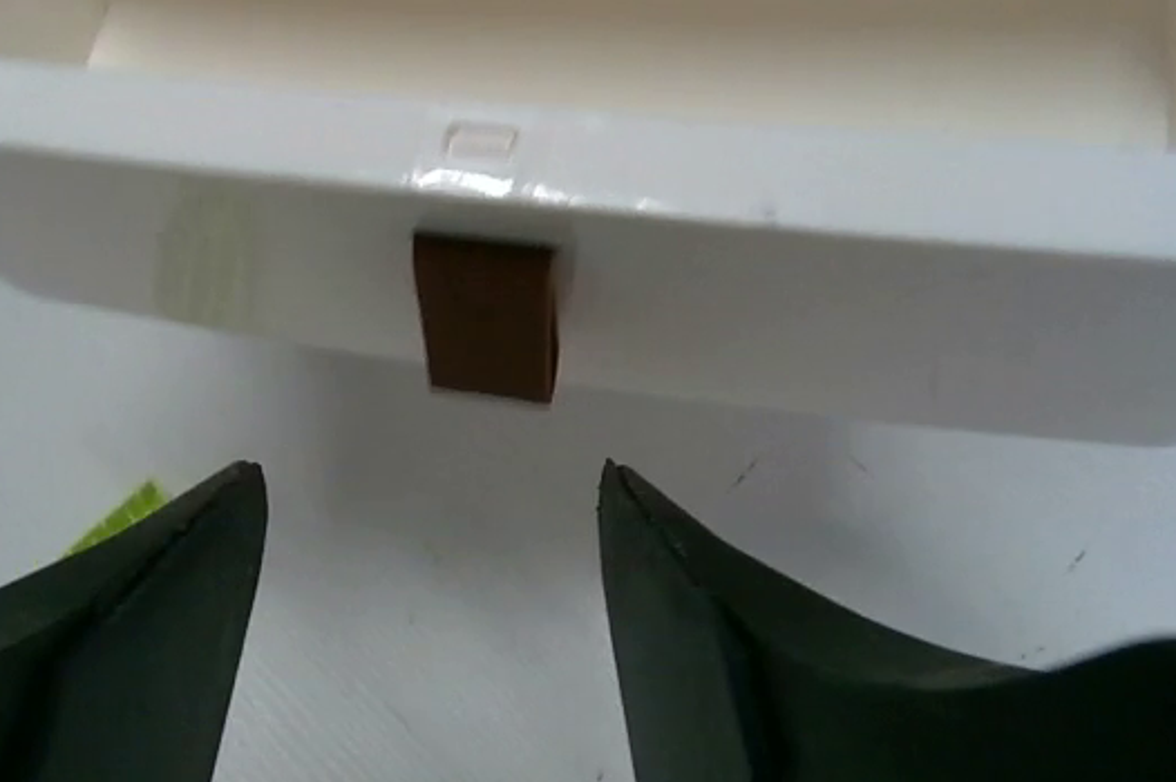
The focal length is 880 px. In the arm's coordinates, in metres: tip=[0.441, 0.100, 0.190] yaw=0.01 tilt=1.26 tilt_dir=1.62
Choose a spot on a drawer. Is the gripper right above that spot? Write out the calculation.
Drawer: at (926, 168)
Spot straight below the gripper: (511, 609)
Offset right in the picture ~ 0.066 m
Offset up in the picture ~ 0.021 m
Picture right, in the arm's axes = (cos(yaw), sin(yaw)) = (cos(0.01), sin(0.01)) = (1.000, 0.010)
Picture up, in the arm's axes = (-sin(yaw), cos(yaw)) = (-0.010, 1.000)
Move = offset right * picture right + offset up * picture up = 0.066 * (1.000, 0.010) + 0.021 * (-0.010, 1.000) = (0.066, 0.022) m
New position = tip + move = (0.441, 0.100) + (0.066, 0.022) = (0.507, 0.122) m
Distance to move = sqrt(0.066**2 + 0.022**2) = 0.070 m
Lined up (within 0.02 m)? 0.070 >= 0.02, so no
